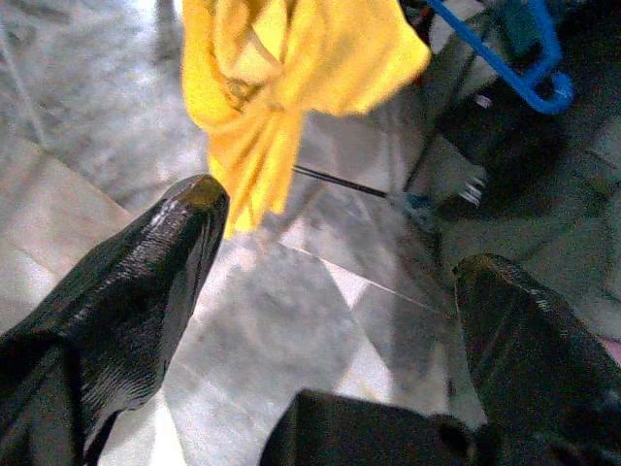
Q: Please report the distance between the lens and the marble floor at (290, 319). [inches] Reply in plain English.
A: The camera is separated from the marble floor at (290, 319) by 34 inches.
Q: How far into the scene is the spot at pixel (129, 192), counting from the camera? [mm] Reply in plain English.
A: Looking through the camera, the spot at pixel (129, 192) is about 894 millimeters away.
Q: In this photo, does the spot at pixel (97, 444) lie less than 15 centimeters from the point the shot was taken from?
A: Yes.
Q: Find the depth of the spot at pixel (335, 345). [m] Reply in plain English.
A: The depth of the spot at pixel (335, 345) is 0.87 meters.
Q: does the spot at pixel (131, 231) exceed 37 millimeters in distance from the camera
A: Yes.
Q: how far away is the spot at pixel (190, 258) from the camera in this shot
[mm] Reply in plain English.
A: Looking through the camera, the spot at pixel (190, 258) is about 72 millimeters away.
